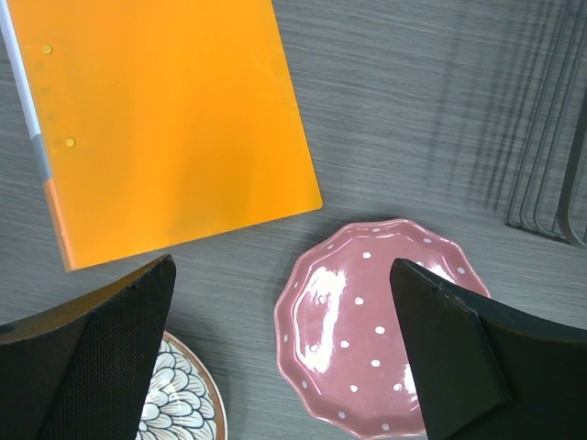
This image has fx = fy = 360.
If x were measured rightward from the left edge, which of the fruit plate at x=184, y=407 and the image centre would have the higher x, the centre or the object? the centre
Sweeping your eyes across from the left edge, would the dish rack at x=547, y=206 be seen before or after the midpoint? after
